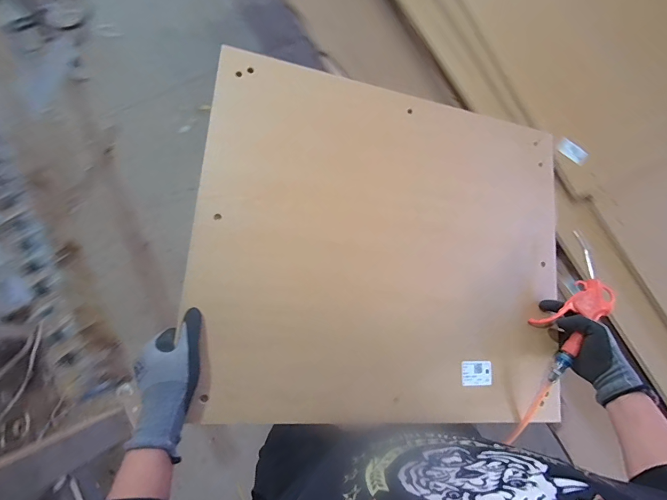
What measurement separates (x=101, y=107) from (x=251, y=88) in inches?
60.41

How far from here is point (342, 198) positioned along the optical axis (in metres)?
0.596

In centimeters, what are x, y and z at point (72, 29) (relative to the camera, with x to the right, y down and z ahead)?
(-125.7, -106.7, 168.1)

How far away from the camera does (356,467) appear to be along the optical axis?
0.333 meters

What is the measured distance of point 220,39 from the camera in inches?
72.86

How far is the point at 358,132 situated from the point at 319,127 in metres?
0.069

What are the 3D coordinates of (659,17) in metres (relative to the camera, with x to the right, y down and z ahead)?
(0.993, -0.708, 1.062)

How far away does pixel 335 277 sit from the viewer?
0.573 meters

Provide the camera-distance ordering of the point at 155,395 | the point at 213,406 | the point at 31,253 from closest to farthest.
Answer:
the point at 155,395 < the point at 213,406 < the point at 31,253

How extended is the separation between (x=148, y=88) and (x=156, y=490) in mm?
1964

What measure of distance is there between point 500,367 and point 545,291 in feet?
0.574

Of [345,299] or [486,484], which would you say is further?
[345,299]

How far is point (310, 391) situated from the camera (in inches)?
20.33

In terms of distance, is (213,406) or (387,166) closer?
(213,406)

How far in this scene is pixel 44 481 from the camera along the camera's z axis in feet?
3.346

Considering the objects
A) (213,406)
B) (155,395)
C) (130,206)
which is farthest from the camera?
(130,206)

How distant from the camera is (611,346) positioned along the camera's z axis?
55.8 centimetres

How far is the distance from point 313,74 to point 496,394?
633 millimetres

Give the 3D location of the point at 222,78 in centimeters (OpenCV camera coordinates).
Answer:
(-17.5, -27.1, 54.9)

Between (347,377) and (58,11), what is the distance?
216.6 cm

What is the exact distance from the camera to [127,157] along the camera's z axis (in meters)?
1.504

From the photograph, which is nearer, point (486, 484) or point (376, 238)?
point (486, 484)

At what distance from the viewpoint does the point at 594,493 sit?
0.784 feet
